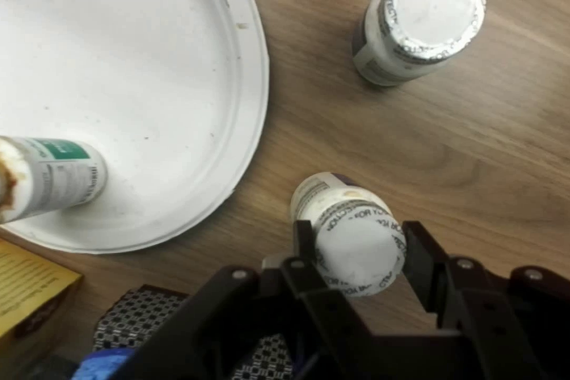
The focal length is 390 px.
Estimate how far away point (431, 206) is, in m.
0.253
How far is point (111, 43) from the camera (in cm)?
23.8
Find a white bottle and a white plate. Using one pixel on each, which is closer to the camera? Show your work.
White bottle: at (20, 177), depth ≈ 17.9 cm
White plate: at (128, 75), depth ≈ 24.2 cm
Depths: 17.9 < 24.2
Closer: white bottle
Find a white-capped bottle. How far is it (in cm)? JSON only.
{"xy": [411, 33], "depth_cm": 15.4}
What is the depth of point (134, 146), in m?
0.252
